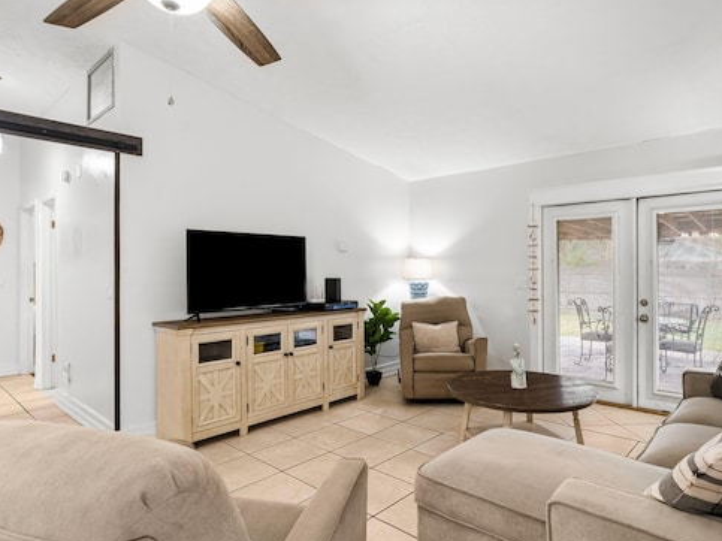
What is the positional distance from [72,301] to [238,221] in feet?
5.30

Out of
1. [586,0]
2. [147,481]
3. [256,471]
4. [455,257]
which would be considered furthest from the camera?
[455,257]

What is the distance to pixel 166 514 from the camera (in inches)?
22.8

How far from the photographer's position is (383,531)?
7.06 feet

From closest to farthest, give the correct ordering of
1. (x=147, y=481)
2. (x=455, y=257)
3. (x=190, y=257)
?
(x=147, y=481) → (x=190, y=257) → (x=455, y=257)

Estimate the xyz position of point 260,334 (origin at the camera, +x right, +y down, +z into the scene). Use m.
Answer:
(-0.78, 0.50, 3.60)

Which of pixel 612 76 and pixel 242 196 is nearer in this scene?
pixel 612 76

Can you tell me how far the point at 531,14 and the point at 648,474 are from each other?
2.32 m

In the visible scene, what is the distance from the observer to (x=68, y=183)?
166 inches

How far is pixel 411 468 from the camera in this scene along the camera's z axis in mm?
2804

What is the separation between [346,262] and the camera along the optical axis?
487 cm

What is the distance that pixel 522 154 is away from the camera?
4.30m

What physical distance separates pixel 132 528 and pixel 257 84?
3696mm

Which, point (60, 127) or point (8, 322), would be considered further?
point (8, 322)

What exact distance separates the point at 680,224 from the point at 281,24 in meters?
3.48

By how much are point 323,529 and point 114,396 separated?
2777 mm

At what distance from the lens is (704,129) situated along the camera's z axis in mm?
3318

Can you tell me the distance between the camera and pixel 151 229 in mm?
3479

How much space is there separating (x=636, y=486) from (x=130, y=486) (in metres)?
1.53

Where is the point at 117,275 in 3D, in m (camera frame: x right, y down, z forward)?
(-1.72, 0.04, 3.33)

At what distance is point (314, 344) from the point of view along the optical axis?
4.00 m

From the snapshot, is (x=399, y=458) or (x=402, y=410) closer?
(x=399, y=458)

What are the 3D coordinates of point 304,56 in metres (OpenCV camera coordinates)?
(-0.39, -1.52, 3.20)
